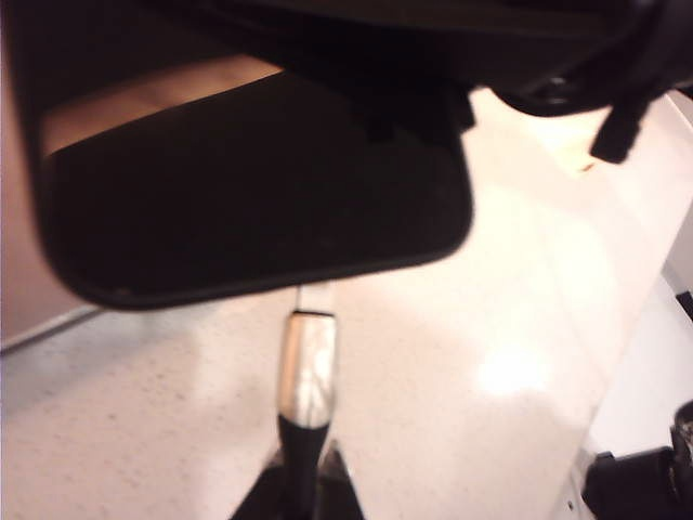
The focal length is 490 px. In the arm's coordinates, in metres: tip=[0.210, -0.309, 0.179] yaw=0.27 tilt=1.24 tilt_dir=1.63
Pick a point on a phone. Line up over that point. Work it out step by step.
Phone: at (250, 195)
Spot straight below the gripper: below the image
Offset right in the image ≈ -0.029 m
Offset up in the image ≈ 0.029 m
Image right, in the arm's axes = (cos(yaw), sin(yaw)) = (cos(0.27), sin(0.27)) = (0.964, 0.267)
Image up, in the arm's axes = (-sin(yaw), cos(yaw)) = (-0.267, 0.964)
Move = offset right × image right + offset up × image up = -0.029 × (0.964, 0.267) + 0.029 × (-0.267, 0.964) = (-0.036, 0.020) m
Target = tip + move = (0.210, -0.309) + (-0.036, 0.020) = (0.174, -0.289) m
Distance to move = √((-0.036)² + 0.020²) = 0.041 m
Lined up before the move (within 0.02 m)? 0.041 ≥ 0.02, so no
